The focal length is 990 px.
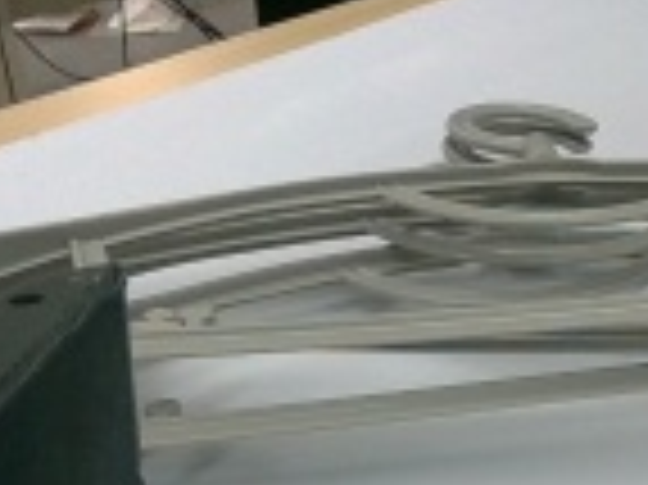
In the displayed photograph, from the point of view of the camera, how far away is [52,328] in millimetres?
88

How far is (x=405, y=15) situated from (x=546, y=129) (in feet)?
0.84

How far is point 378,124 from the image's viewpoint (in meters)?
0.49

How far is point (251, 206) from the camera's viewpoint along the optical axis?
0.32 m

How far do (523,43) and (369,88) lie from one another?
112mm

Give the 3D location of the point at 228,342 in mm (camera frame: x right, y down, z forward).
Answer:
(-26, 28, 285)

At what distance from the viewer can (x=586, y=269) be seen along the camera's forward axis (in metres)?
0.32

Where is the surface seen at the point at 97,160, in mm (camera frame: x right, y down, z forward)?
(-103, -38, 467)

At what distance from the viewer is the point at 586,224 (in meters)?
0.32

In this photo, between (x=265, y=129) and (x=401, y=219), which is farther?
(x=265, y=129)

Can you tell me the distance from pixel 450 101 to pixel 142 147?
156 mm

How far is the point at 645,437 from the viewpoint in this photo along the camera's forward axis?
0.28m

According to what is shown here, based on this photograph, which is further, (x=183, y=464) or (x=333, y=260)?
(x=333, y=260)

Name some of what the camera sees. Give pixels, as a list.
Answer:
- hangers [600, 251]

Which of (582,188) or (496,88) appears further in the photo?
(496,88)

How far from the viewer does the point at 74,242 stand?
31.2cm

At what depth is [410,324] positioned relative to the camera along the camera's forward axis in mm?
280

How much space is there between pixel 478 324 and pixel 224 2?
1.88 metres
